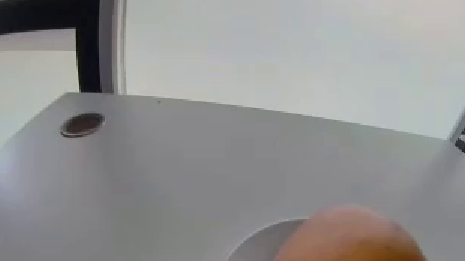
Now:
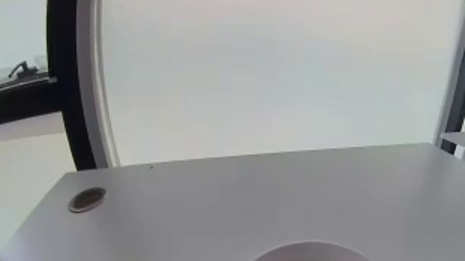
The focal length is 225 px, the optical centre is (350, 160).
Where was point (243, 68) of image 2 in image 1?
[276, 18]
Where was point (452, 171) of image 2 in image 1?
[462, 171]
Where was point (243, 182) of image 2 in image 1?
[255, 135]
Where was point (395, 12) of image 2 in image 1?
[443, 0]
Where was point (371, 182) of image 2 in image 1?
[387, 165]
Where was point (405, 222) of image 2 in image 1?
[417, 216]
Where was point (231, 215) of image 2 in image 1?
[237, 167]
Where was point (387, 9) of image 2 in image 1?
out of view
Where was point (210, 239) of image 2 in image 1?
[209, 189]
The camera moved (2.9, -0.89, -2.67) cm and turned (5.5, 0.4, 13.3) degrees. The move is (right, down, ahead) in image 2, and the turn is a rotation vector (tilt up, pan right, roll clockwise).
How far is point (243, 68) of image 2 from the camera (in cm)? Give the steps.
Match in image 1: (276, 18)
Lens distortion: too large to triangulate
Estimated depth ≈ 66.7 cm
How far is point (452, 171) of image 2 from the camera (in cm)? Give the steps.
Match in image 1: (462, 171)
Lens distortion: too large to triangulate
Estimated depth ≈ 51.0 cm
